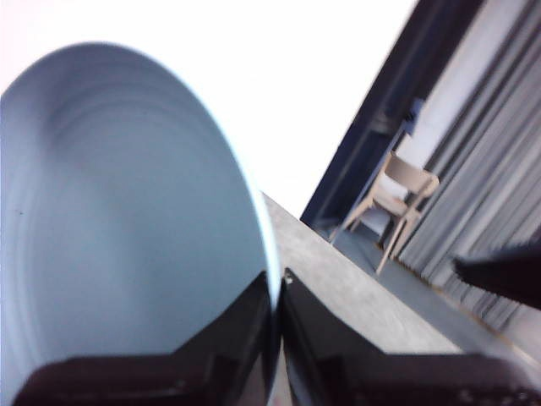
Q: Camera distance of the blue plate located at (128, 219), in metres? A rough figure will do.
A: 0.19 metres
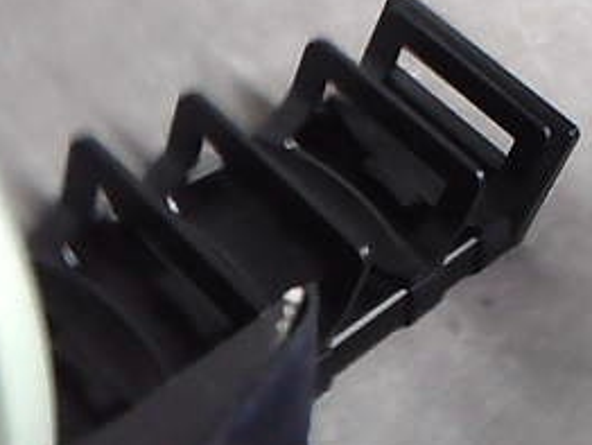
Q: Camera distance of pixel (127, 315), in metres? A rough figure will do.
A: 0.41 metres
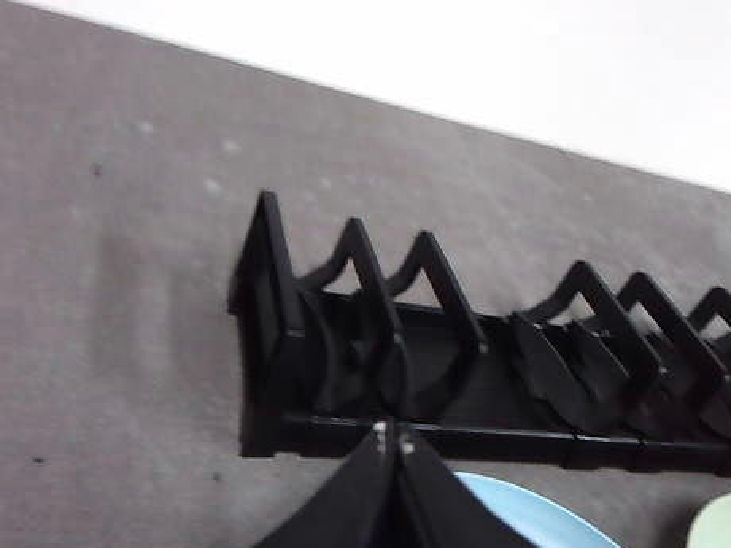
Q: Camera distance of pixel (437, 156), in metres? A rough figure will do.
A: 0.72 metres
